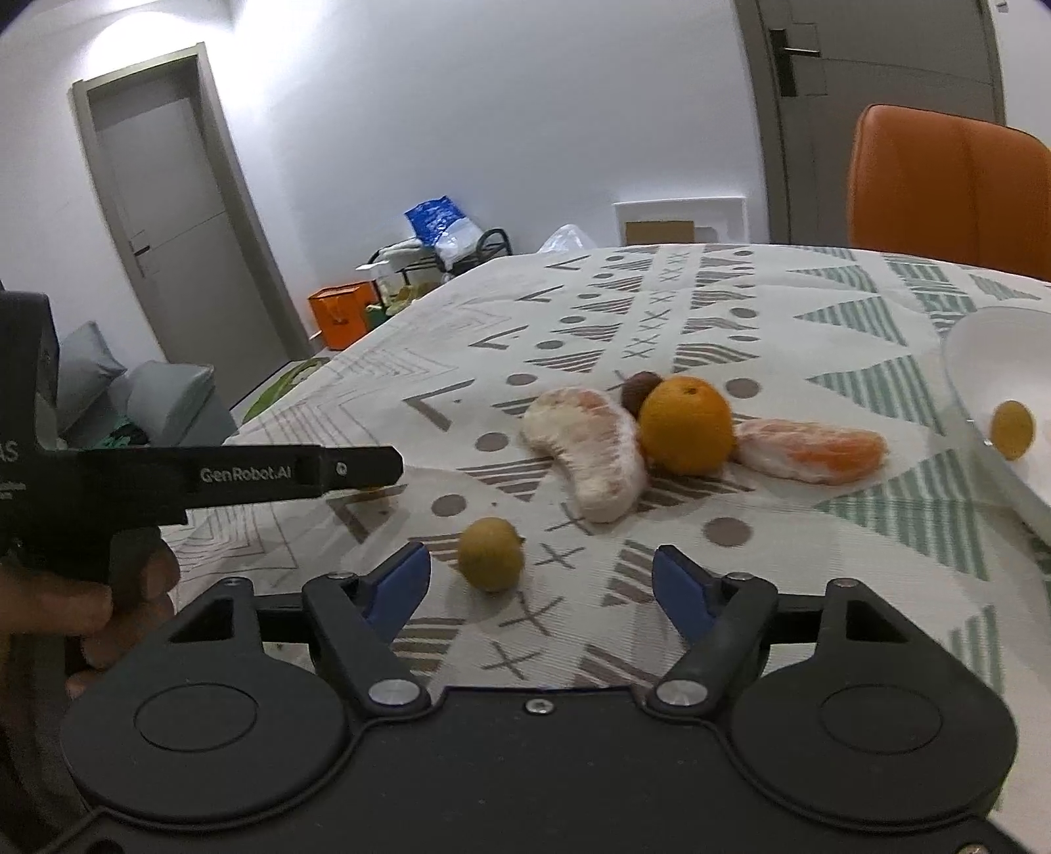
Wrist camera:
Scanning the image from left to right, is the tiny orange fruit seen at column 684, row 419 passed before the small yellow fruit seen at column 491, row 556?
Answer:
no
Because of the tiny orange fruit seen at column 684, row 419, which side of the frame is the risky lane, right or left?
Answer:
right
